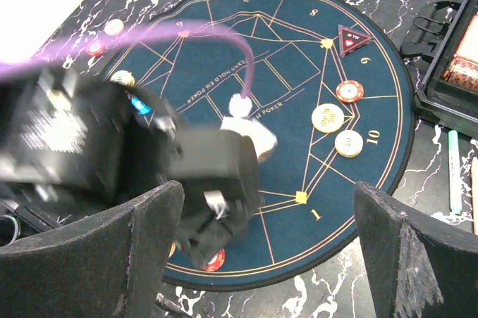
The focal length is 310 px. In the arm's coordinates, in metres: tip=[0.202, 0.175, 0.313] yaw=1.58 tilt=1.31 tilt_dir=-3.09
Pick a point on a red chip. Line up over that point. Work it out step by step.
Red chip: at (350, 91)
Spot straight below the gripper: (311, 254)
Error right in the picture ≈ 0.077 m
Error up in the picture ≈ 0.247 m
Picture right, in the arm's axes = (cos(yaw), sin(yaw)) = (cos(1.58), sin(1.58)) = (-0.009, 1.000)
Picture up, in the arm's axes = (-sin(yaw), cos(yaw)) = (-1.000, -0.009)
Move = error right · picture right + error up · picture up = 0.077 · (-0.009, 1.000) + 0.247 · (-1.000, -0.009) = (-0.248, 0.075) m
Target = tip + move = (0.202, 0.175) + (-0.248, 0.075) = (-0.046, 0.250) m
Length of the move = √((-0.248)² + 0.075²) = 0.259 m
Lined up before the move (within 0.02 m)? 0.259 ≥ 0.02, so no
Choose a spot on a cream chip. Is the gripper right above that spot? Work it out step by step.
Cream chip: at (348, 143)
Spot straight below the gripper: (311, 254)
Error right in the picture ≈ 0.064 m
Error up in the picture ≈ 0.154 m
Picture right, in the arm's axes = (cos(yaw), sin(yaw)) = (cos(1.58), sin(1.58)) = (-0.009, 1.000)
Picture up, in the arm's axes = (-sin(yaw), cos(yaw)) = (-1.000, -0.009)
Move = error right · picture right + error up · picture up = 0.064 · (-0.009, 1.000) + 0.154 · (-1.000, -0.009) = (-0.155, 0.063) m
Target = tip + move = (0.202, 0.175) + (-0.155, 0.063) = (0.047, 0.238) m
Length of the move = √((-0.155)² + 0.063²) = 0.167 m
Lined up (within 0.02 m)? 0.167 ≥ 0.02, so no
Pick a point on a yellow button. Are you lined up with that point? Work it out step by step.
Yellow button: at (328, 117)
Spot straight below the gripper: (311, 254)
Error right in the picture ≈ 0.038 m
Error up in the picture ≈ 0.204 m
Picture right, in the arm's axes = (cos(yaw), sin(yaw)) = (cos(1.58), sin(1.58)) = (-0.009, 1.000)
Picture up, in the arm's axes = (-sin(yaw), cos(yaw)) = (-1.000, -0.009)
Move = error right · picture right + error up · picture up = 0.038 · (-0.009, 1.000) + 0.204 · (-1.000, -0.009) = (-0.204, 0.036) m
Target = tip + move = (0.202, 0.175) + (-0.204, 0.036) = (-0.002, 0.211) m
Length of the move = √((-0.204)² + 0.036²) = 0.207 m
Lined up (within 0.02 m)? 0.207 ≥ 0.02, so no
